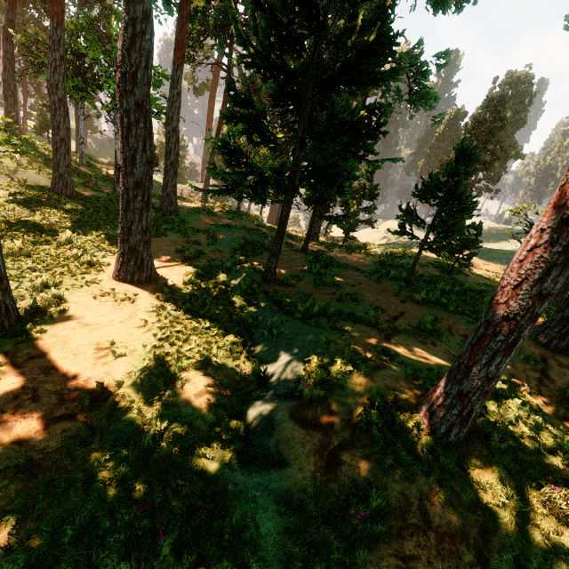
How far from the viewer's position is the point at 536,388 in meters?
7.57

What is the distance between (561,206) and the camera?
355cm

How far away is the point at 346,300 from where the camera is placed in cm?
1087

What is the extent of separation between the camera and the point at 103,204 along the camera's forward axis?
18.7 meters

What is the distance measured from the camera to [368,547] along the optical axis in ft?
12.0

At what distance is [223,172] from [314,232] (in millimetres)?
17126

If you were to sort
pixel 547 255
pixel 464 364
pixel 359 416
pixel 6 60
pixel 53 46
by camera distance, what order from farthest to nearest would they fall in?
pixel 6 60 > pixel 53 46 > pixel 359 416 > pixel 464 364 > pixel 547 255

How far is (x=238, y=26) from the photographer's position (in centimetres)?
781

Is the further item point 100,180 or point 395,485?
point 100,180

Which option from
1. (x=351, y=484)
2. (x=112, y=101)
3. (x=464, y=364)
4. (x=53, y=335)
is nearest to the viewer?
(x=351, y=484)

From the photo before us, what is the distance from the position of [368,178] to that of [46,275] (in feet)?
93.0

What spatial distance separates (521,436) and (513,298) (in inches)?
118

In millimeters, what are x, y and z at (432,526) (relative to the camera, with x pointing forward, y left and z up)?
(3918, -2039, -3336)

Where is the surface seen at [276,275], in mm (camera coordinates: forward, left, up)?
(11430, 339, 375)

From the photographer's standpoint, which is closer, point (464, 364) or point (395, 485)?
point (395, 485)

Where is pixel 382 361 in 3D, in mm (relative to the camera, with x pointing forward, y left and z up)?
(6742, -2328, -1822)

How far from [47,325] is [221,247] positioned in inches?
359

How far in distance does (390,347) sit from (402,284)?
644 centimetres

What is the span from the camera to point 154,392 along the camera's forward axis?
568 cm

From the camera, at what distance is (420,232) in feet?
258

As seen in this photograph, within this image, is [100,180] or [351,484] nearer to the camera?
[351,484]

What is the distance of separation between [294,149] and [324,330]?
6.05m

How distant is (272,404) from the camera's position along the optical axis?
551 centimetres
